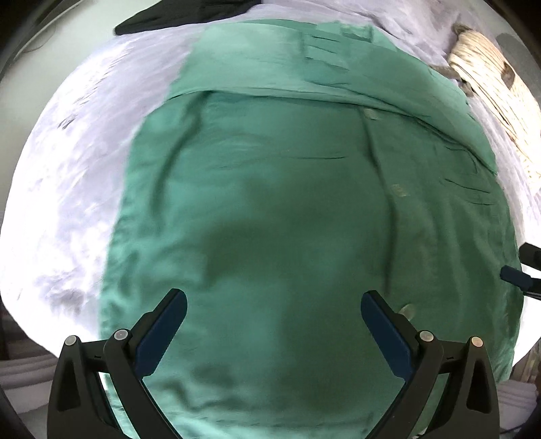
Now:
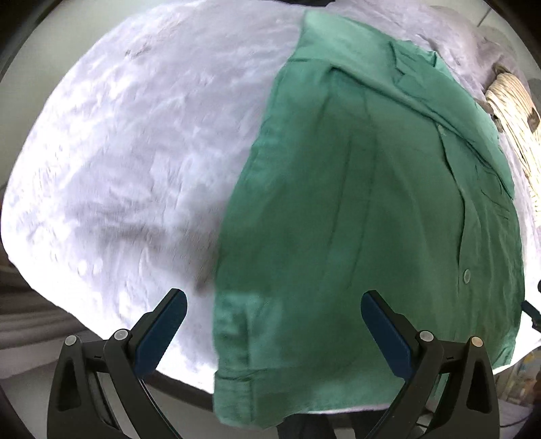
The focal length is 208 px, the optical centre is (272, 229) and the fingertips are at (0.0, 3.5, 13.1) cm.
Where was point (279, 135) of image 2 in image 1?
[134, 204]
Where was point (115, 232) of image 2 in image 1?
[58, 297]
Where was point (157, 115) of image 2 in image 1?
[69, 197]
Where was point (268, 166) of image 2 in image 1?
[128, 236]
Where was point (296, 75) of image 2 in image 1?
[154, 124]
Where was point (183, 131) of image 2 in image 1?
[85, 208]
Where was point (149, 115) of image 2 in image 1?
[65, 197]
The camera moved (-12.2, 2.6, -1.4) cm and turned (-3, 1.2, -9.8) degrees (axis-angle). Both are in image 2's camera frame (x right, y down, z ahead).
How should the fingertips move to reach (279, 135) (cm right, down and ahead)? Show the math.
Same point in image 1: (134, 204)
Lens distortion: too large to triangulate
Depth by eye: about 16.9 cm
Right of the camera: about 0.6 cm
Down from the camera: about -8.2 cm
From the fingertips = (right, down, depth) - fingertips = (0.6, -8.2, 16.9) - (0.0, 3.5, 13.1) = (0.6, -11.7, 3.8) cm
Between the fingers? no
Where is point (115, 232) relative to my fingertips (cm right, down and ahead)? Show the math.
Same point in image 1: (58, 297)
Lens distortion: too large to triangulate
Depth by eye: about 14.8 cm
Right of the camera: about -14.1 cm
Down from the camera: about 0.2 cm
From the fingertips = (right, down, depth) - fingertips = (-14.1, 0.2, 14.8) - (0.0, 3.5, 13.1) = (-14.1, -3.3, 1.7) cm
Between the fingers? no
